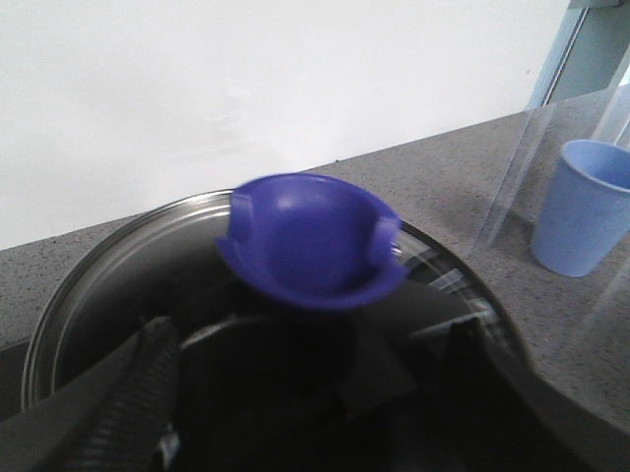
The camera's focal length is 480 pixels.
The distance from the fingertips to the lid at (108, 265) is 12 cm.
